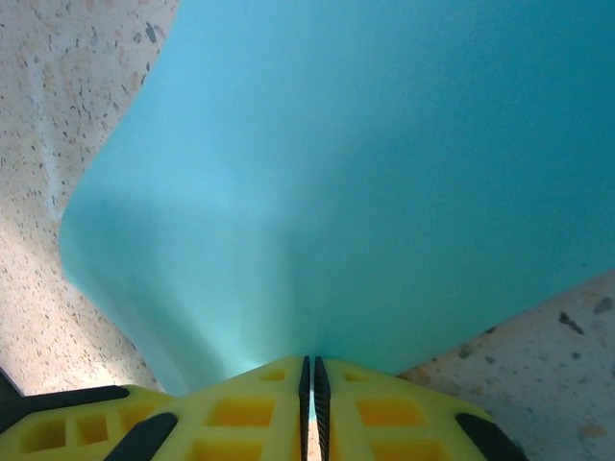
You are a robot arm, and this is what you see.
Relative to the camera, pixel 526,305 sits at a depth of 6.1 cm.
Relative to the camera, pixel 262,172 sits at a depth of 8.4 cm.
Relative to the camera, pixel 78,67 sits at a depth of 11.7 cm.
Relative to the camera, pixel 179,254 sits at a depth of 11.2 cm.
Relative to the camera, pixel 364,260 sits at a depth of 7.6 cm.
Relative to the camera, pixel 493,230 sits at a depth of 6.1 cm.
